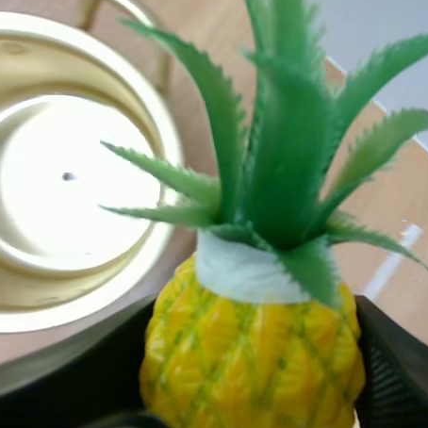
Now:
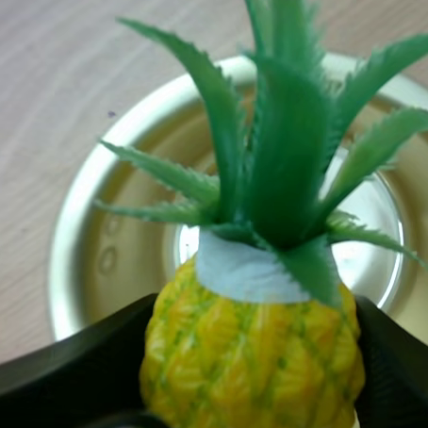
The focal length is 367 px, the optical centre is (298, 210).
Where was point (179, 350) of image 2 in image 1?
moved
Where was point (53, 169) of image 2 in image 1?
out of view
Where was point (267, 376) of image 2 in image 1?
moved
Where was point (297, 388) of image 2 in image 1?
moved
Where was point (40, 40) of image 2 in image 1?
out of view
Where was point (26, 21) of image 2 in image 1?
out of view
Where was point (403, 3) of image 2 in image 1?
out of view
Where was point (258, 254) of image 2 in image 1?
moved
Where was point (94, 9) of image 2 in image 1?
out of view
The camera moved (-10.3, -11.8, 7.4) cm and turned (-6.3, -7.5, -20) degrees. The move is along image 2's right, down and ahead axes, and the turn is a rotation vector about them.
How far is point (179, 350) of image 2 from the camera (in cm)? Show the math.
Match in image 1: it moved, so can't triangulate
Estimated depth ≈ 8.4 cm
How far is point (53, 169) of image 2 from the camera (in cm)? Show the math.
Match in image 1: out of view, so can't triangulate
Estimated depth ≈ 18.0 cm
